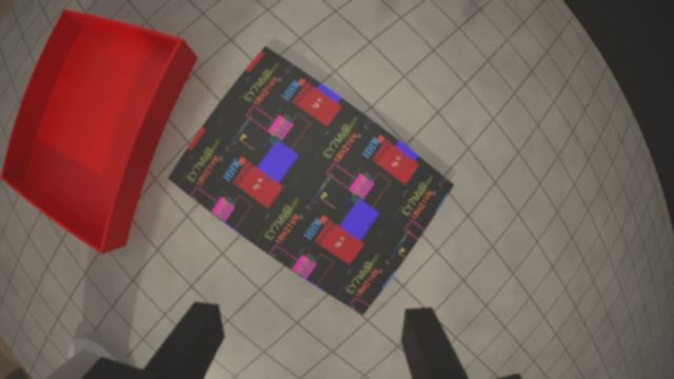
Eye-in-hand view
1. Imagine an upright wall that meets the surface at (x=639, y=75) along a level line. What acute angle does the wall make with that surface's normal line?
Approx. 90 deg
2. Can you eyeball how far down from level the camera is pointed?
Approx. 84 deg
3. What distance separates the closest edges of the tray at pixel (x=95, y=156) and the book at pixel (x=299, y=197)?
Approx. 27 mm
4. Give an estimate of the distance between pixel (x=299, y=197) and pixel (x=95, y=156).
Approx. 214 mm
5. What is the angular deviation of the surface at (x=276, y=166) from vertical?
Approx. 90 deg
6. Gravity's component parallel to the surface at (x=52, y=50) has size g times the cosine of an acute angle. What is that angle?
Approx. 1 deg
